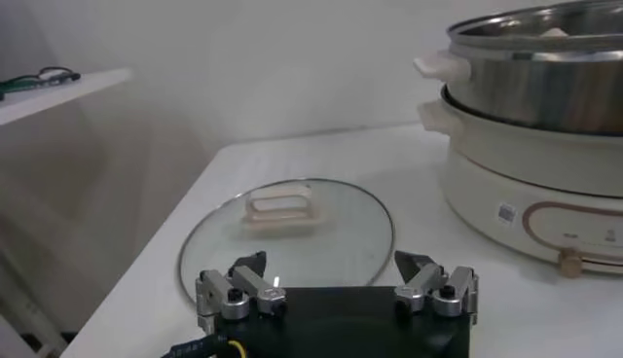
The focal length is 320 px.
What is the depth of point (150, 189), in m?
0.852
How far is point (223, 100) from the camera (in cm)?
72.2
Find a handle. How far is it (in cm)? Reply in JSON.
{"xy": [442, 66], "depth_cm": 32.5}
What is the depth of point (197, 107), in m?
0.733
